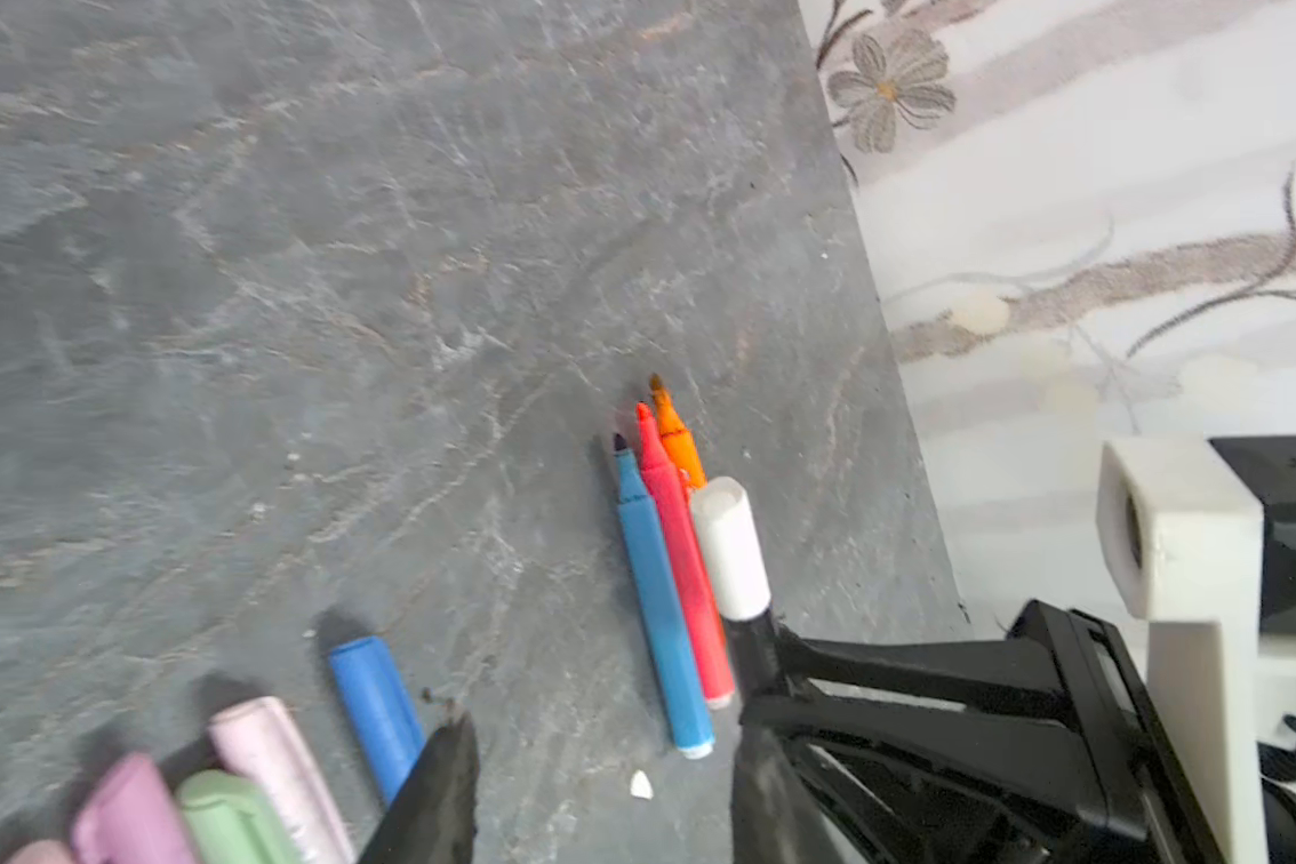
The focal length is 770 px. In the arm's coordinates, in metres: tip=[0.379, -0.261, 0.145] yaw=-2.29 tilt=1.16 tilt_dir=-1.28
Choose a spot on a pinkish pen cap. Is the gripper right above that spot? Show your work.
Pinkish pen cap: at (136, 856)
Going straight down, the gripper lands at: (153, 727)
Offset right in the image ≈ -0.002 m
Offset up in the image ≈ -0.022 m
Image right, in the arm's axes = (cos(yaw), sin(yaw)) = (cos(-2.29), sin(-2.29)) = (-0.659, -0.752)
Image up, in the arm's axes = (-sin(yaw), cos(yaw)) = (0.752, -0.659)
Move = offset right × image right + offset up × image up = -0.002 × (-0.659, -0.752) + (-0.022) × (0.752, -0.659) = (-0.015, 0.016) m
Goal = tip + move = (0.379, -0.261) + (-0.015, 0.016) = (0.364, -0.245) m
Distance to move = √((-0.015)² + 0.016²) = 0.022 m
Lined up (within 0.02 m)? 0.022 ≥ 0.02, so no
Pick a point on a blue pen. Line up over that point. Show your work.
Blue pen: at (638, 513)
Going straight down, the gripper lands at: (153, 727)
Offset right in the image ≈ 0.159 m
Offset up in the image ≈ 0.066 m
Image right, in the arm's axes = (cos(yaw), sin(yaw)) = (cos(-2.29), sin(-2.29)) = (-0.659, -0.752)
Image up, in the arm's axes = (-sin(yaw), cos(yaw)) = (0.752, -0.659)
Move = offset right × image right + offset up × image up = 0.159 × (-0.659, -0.752) + 0.066 × (0.752, -0.659) = (-0.055, -0.163) m
Goal = tip + move = (0.379, -0.261) + (-0.055, -0.163) = (0.324, -0.424) m
Distance to move = √((-0.055)² + (-0.163)²) = 0.172 m
Lined up before the move (within 0.02 m)? 0.172 ≥ 0.02, so no
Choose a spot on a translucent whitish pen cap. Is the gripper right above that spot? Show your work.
Translucent whitish pen cap: at (745, 584)
Going straight down, the gripper lands at: (153, 727)
Offset right in the image ≈ 0.101 m
Offset up in the image ≈ 0.031 m
Image right, in the arm's axes = (cos(yaw), sin(yaw)) = (cos(-2.29), sin(-2.29)) = (-0.659, -0.752)
Image up, in the arm's axes = (-sin(yaw), cos(yaw)) = (0.752, -0.659)
Move = offset right × image right + offset up × image up = 0.101 × (-0.659, -0.752) + 0.031 × (0.752, -0.659) = (-0.043, -0.096) m
Goal = tip + move = (0.379, -0.261) + (-0.043, -0.096) = (0.336, -0.357) m
Distance to move = √((-0.043)² + (-0.096)²) = 0.105 m
Lined up (within 0.02 m)? 0.105 ≥ 0.02, so no
